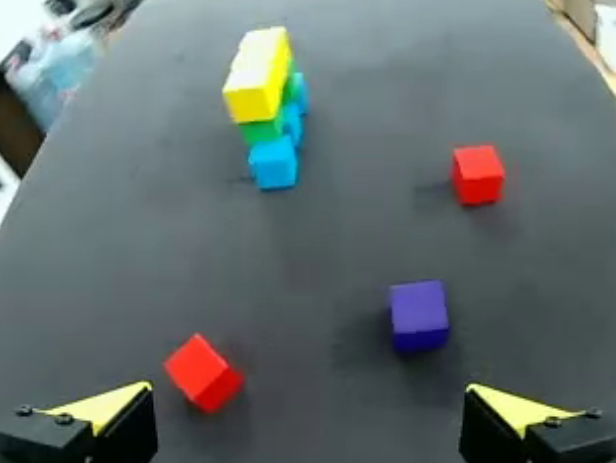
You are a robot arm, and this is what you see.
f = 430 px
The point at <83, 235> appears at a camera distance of 36 centimeters.
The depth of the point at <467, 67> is 40 centimeters.
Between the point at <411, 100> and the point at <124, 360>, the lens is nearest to the point at <124, 360>.
